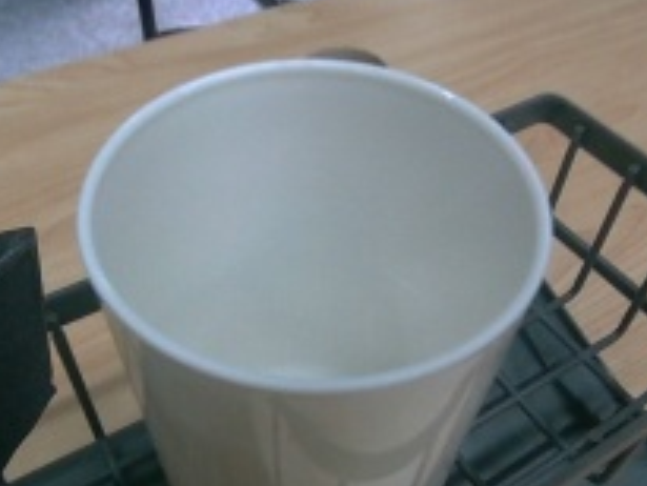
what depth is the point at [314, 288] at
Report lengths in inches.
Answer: 6.4
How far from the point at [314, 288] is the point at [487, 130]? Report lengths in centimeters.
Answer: 6.0
